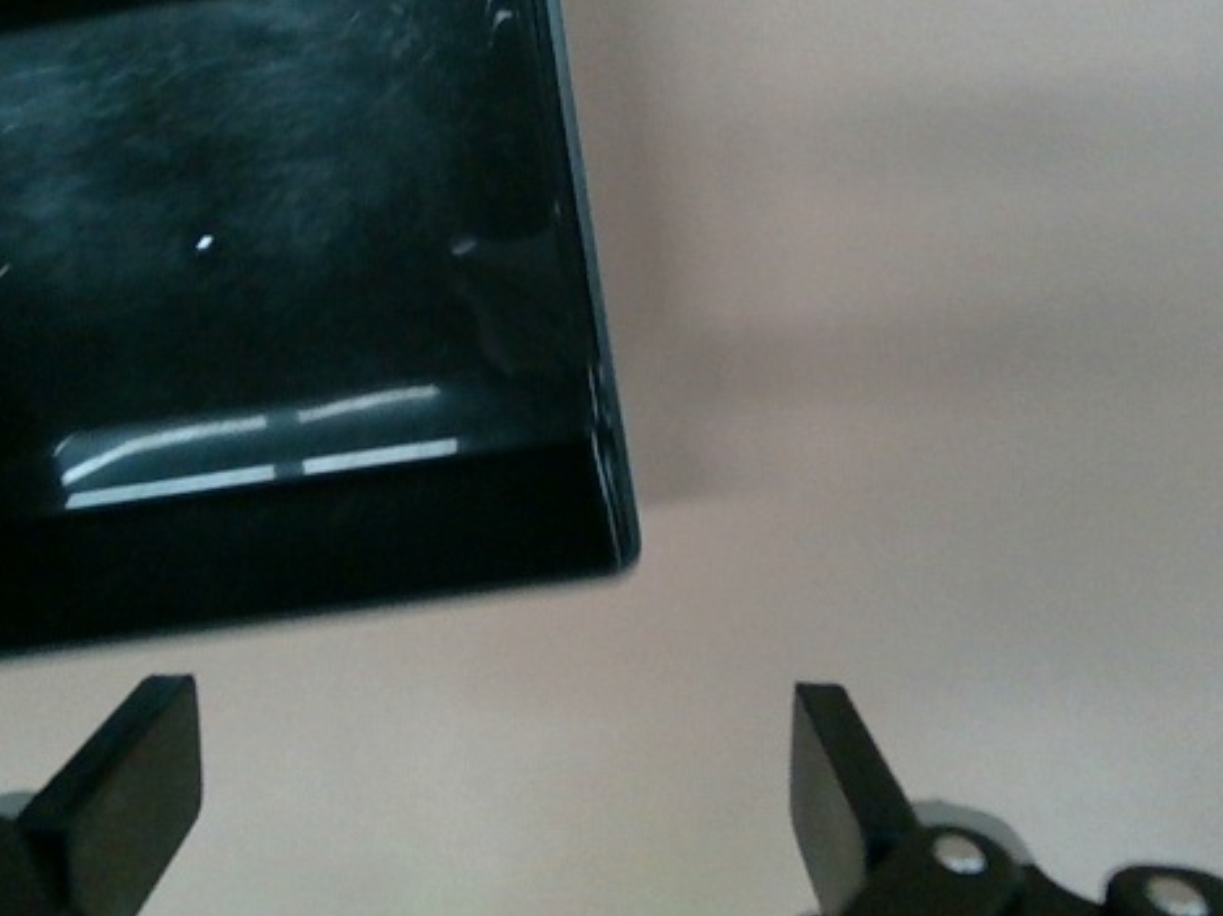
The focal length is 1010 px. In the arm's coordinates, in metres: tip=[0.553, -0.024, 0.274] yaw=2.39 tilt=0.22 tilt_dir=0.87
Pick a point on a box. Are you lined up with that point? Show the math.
Box: at (215, 285)
Spot straight below the gripper: (532, 266)
Error right in the image ≈ -0.133 m
Error up in the image ≈ -0.007 m
Image right, in the arm's axes = (cos(yaw), sin(yaw)) = (cos(2.39), sin(2.39)) = (-0.731, 0.683)
Image up, in the arm's axes = (-sin(yaw), cos(yaw)) = (-0.683, -0.731)
Move = error right × image right + error up × image up = -0.133 × (-0.731, 0.683) + (-0.007) × (-0.683, -0.731) = (0.102, -0.086) m
Goal = tip + move = (0.553, -0.024) + (0.102, -0.086) = (0.655, -0.110) m
Length of the move = √(0.102² + (-0.086)²) = 0.133 m
Lined up (within 0.02 m)? 0.133 ≥ 0.02, so no
